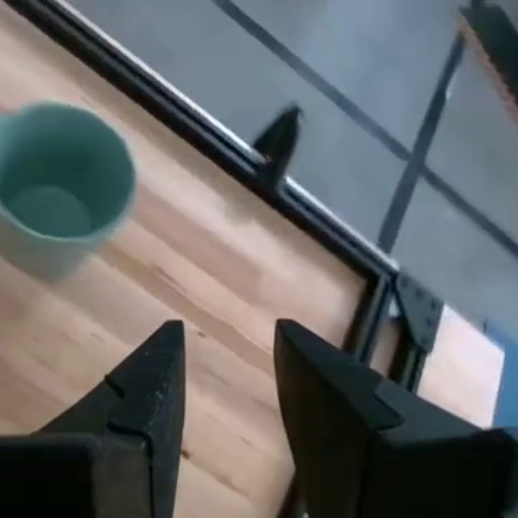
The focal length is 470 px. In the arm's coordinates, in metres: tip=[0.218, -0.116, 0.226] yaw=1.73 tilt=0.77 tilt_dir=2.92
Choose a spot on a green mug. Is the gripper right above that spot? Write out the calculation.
Green mug: at (53, 156)
Where the gripper would land: (86, 397)
Gap right in the image ≈ -0.042 m
Gap up in the image ≈ 0.154 m
Image right, in the arm's axes = (cos(yaw), sin(yaw)) = (cos(1.73), sin(1.73)) = (-0.159, 0.987)
Image up, in the arm's axes = (-sin(yaw), cos(yaw)) = (-0.987, -0.159)
Move = gap right × image right + gap up × image up = -0.042 × (-0.159, 0.987) + 0.154 × (-0.987, -0.159) = (-0.145, -0.066) m
New position = tip + move = (0.218, -0.116) + (-0.145, -0.066) = (0.073, -0.182) m
Length of the move = √((-0.145)² + (-0.066)²) = 0.159 m
Lined up (within 0.02 m)? 0.159 ≥ 0.02, so no
